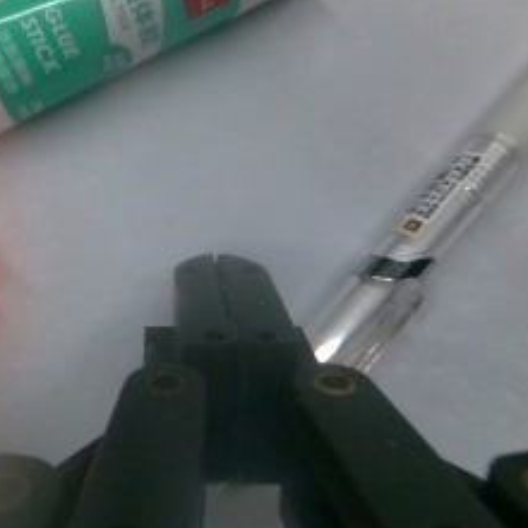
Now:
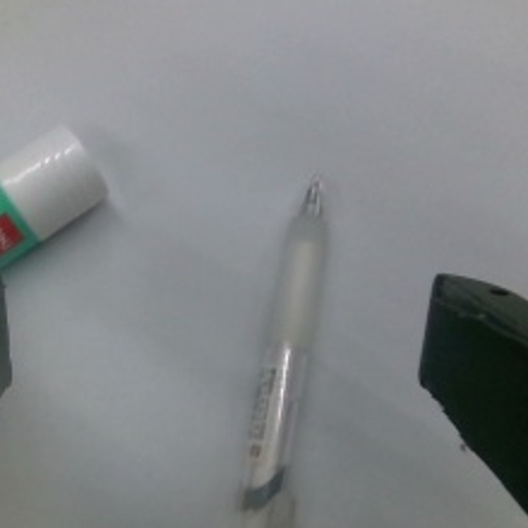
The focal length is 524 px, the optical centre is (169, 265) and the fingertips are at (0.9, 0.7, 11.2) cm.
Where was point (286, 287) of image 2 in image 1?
out of view
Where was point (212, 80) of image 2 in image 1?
out of view
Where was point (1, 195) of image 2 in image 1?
out of view
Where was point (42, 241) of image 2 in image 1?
[235, 16]
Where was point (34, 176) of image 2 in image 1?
out of view
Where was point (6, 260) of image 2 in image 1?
[197, 28]
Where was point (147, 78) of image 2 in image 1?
out of view
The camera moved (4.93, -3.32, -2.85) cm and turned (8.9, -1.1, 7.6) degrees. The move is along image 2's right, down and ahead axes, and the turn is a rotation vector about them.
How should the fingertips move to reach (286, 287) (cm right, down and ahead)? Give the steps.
In image 1: out of view, so can't triangulate
Estimated depth ~ 15.2 cm
Right of the camera = (x - centre x) * depth / focal length = (286 - 169) * 15.2 / 524 = 3.4 cm
Down from the camera = (y - centre y) * depth / focal length = (287 - 265) * 15.2 / 524 = 0.6 cm
From the fingertips = (right, down, depth) - fingertips = (3.4, 0.6, 15.2) - (0.9, 0.7, 11.2) = (2.5, -0.1, 4.0) cm
Would the fingertips close on that exact spot? no
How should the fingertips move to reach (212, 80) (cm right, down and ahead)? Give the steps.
In image 1: out of view, so can't triangulate
Estimated depth ~ 18.0 cm
Right of the camera = (x - centre x) * depth / focal length = (212 - 169) * 18.0 / 524 = 1.5 cm
Down from the camera = (y - centre y) * depth / focal length = (80 - 265) * 18.0 / 524 = -6.4 cm
From the fingertips = (right, down, depth) - fingertips = (1.5, -6.4, 18.0) - (0.9, 0.7, 11.2) = (0.6, -7.1, 6.8) cm
Would the fingertips close on that exact spot? no
